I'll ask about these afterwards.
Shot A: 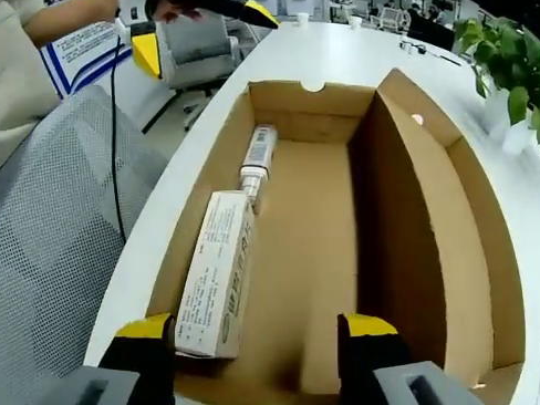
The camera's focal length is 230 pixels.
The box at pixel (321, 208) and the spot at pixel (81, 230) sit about 271mm from each other.
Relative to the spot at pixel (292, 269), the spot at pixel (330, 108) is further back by 60mm.
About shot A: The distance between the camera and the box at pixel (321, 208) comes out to 235mm.
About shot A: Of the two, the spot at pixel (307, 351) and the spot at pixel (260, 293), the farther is the spot at pixel (260, 293).
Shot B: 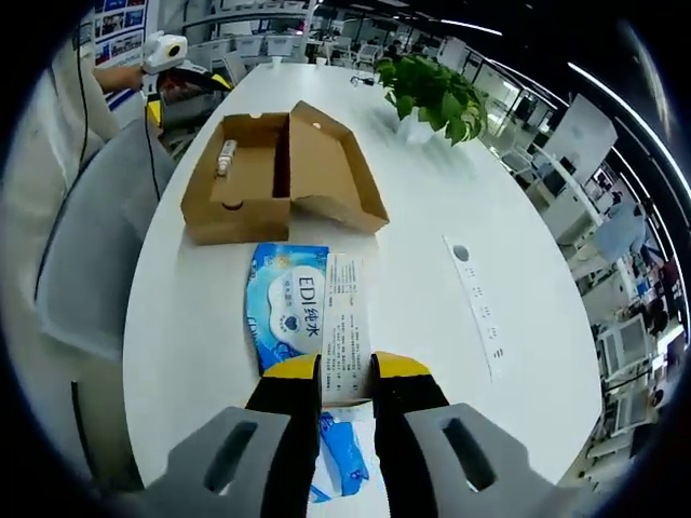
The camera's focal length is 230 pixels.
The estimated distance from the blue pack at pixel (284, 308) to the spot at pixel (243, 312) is 72mm.
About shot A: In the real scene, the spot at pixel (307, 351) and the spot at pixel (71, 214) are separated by 277mm, point to point.
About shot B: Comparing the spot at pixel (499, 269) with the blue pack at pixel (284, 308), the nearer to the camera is the blue pack at pixel (284, 308).
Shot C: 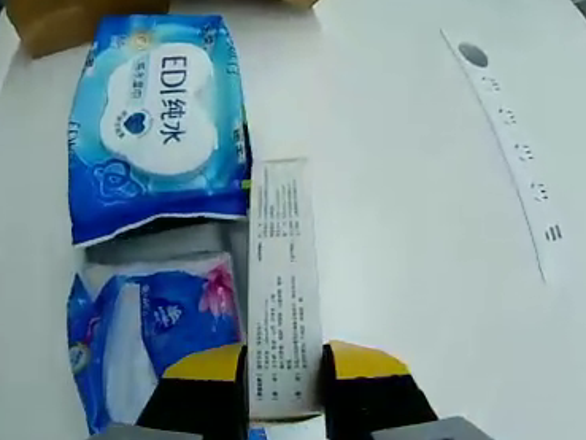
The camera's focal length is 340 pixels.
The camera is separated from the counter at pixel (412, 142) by 252mm.
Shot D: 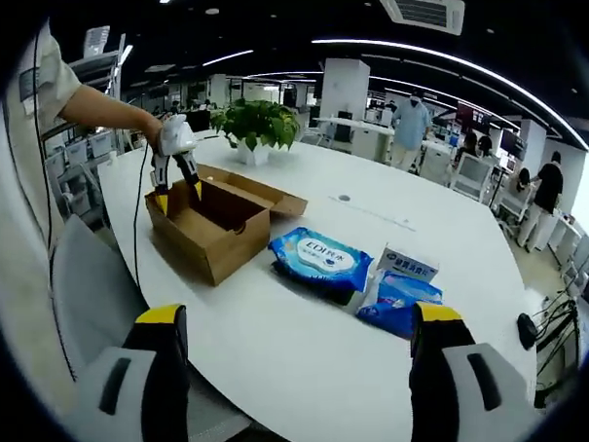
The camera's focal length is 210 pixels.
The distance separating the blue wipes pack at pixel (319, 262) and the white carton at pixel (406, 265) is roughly 166mm.
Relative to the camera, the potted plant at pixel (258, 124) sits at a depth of 733mm.
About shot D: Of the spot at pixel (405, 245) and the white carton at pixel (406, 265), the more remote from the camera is the spot at pixel (405, 245).
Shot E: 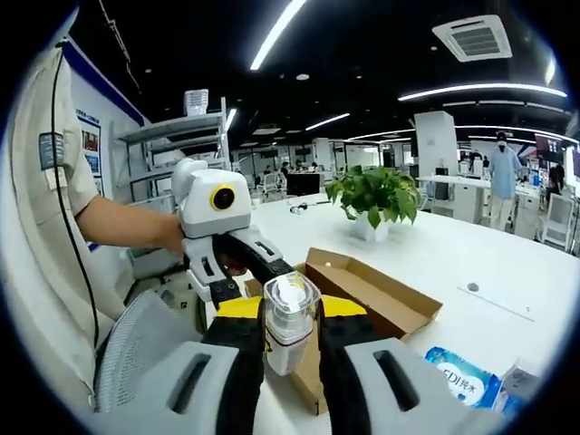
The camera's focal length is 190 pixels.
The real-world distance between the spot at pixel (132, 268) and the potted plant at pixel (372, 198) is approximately 1928mm.
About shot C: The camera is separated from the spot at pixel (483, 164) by 255mm.
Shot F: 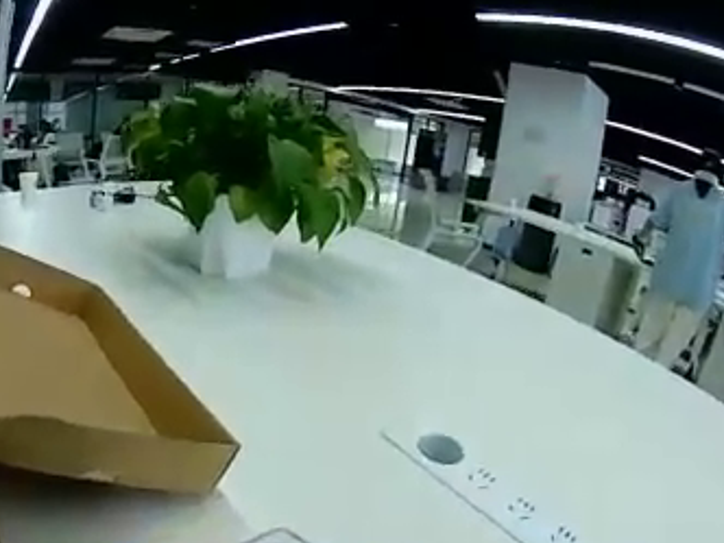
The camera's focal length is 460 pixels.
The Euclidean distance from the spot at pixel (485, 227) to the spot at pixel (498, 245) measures 229mm.
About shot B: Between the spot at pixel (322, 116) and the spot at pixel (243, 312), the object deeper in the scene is the spot at pixel (322, 116).
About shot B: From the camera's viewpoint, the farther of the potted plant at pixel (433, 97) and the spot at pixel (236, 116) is the potted plant at pixel (433, 97).
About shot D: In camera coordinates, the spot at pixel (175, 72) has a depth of 4303mm.
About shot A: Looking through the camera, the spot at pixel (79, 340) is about 158mm away.
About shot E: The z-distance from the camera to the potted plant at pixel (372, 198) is 616mm.
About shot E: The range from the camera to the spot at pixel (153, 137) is 2044mm.
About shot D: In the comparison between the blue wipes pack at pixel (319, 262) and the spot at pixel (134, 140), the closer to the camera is the blue wipes pack at pixel (319, 262).
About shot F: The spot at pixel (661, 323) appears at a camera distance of 2113mm.
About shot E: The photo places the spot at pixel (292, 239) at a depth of 829mm.
